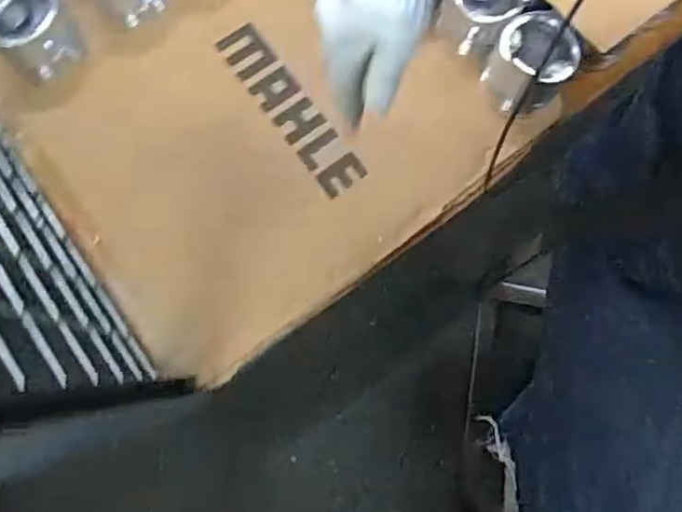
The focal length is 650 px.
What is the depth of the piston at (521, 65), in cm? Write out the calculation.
Endpoints: (573, 29), (498, 110)
Actual size ~ 11.9 cm
Apparent size = sqrt((573 - 498)**2 + (110 - 29)**2) = 110 px
Depth = focal length * actual size / apparent size = 650 * 11.9 / 110 = 70.3 cm
